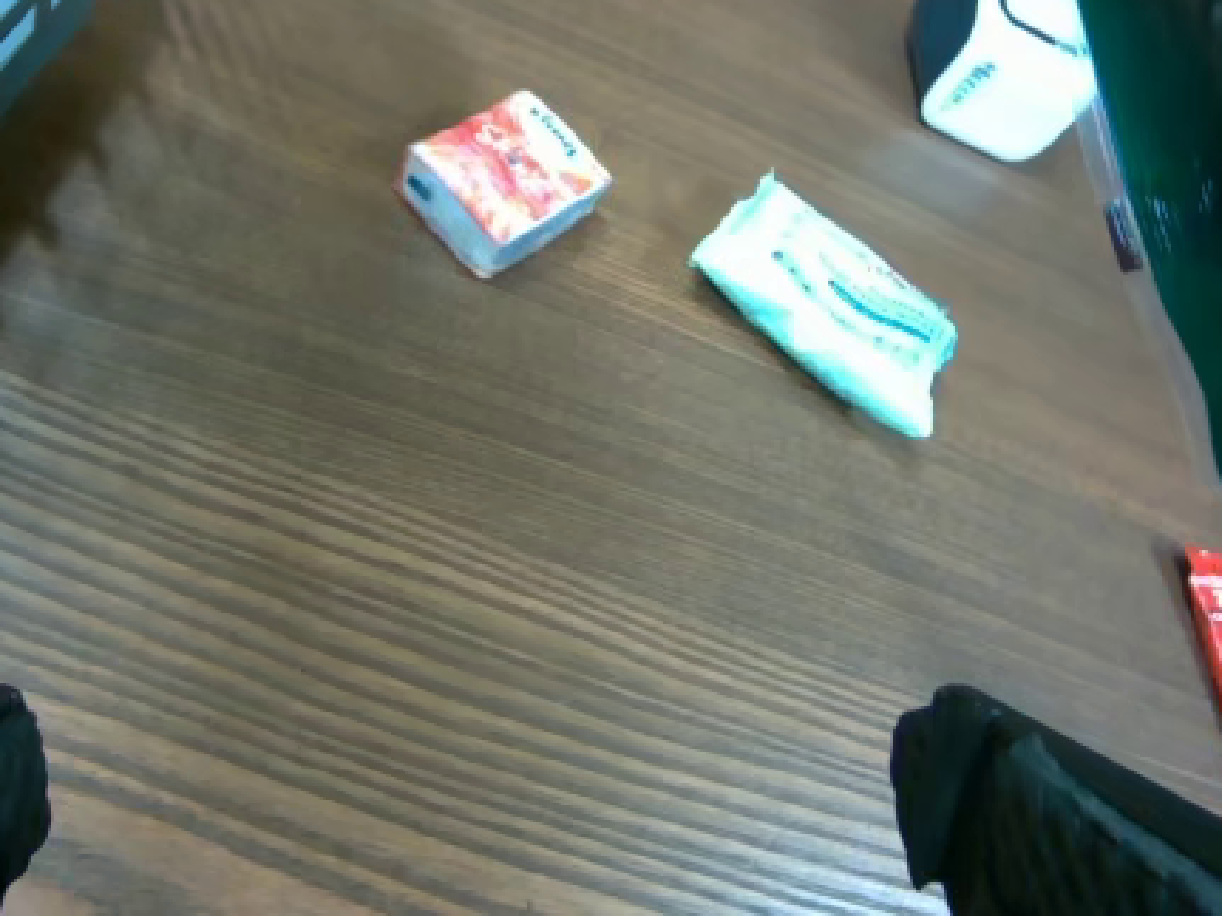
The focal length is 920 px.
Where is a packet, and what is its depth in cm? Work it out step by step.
Location: (812, 287)
Edge pixels: (726, 217), (932, 386)
Apparent span = √((932 − 726)² + (386 − 217)²) = 266 px
True span ≈ 11.1 cm
Depth = focal length × true span / apparent span = 920 × 11.1 / 266 = 38.4 cm
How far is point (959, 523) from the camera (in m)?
0.40
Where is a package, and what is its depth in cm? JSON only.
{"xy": [503, 180], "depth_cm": 35.2}
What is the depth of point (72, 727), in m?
0.24
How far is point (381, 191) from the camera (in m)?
0.36
